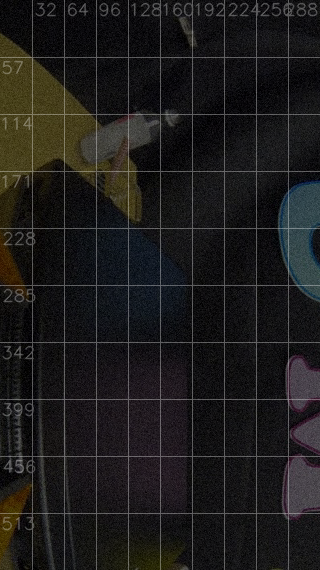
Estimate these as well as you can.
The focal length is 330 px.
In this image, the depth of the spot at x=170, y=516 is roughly 24.0 cm.
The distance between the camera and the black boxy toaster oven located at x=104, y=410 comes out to 17.7 cm.
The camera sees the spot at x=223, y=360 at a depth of 65.7 cm.
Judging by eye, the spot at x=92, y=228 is 19.7 cm from the camera.
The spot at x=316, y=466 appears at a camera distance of 52.6 cm.
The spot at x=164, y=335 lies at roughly 27.9 cm from the camera.
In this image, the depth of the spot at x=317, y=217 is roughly 63.3 cm.
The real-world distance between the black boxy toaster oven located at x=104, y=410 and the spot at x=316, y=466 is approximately 60.8 cm.
